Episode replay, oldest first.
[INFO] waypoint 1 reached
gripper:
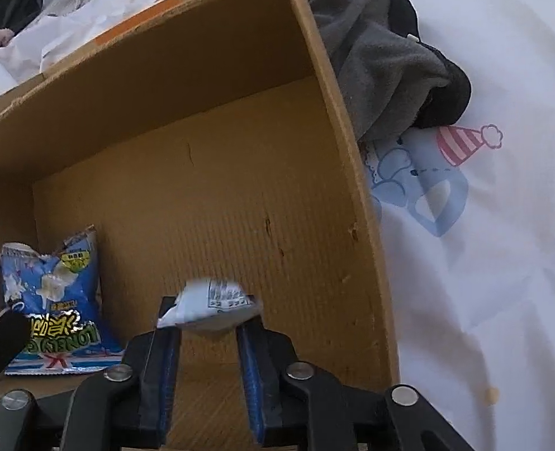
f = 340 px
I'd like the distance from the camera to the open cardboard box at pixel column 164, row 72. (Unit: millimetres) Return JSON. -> {"value_mm": 161}
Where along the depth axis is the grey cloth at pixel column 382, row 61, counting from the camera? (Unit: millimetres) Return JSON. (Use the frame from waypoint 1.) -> {"value_mm": 196}
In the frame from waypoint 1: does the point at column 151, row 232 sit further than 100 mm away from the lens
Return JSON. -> {"value": true}
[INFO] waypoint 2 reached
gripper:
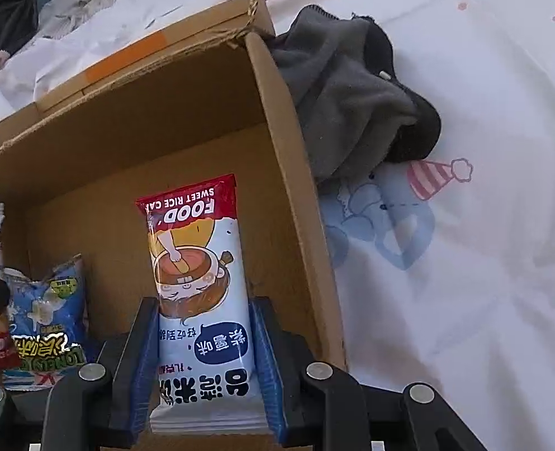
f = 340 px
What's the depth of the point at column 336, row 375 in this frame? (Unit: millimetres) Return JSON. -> {"value_mm": 79}
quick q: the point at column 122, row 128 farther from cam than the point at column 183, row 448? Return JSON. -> {"value": true}
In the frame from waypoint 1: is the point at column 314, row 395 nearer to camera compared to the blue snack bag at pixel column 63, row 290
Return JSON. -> {"value": true}
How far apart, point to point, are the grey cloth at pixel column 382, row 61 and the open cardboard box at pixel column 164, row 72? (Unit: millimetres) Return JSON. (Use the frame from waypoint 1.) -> {"value_mm": 134}
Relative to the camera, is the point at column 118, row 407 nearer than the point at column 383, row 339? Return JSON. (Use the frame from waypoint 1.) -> {"value": true}
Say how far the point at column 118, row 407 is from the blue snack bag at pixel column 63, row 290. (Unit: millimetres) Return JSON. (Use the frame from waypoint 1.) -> {"value_mm": 175}
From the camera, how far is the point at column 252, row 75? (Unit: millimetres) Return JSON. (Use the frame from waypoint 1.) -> {"value_mm": 188}
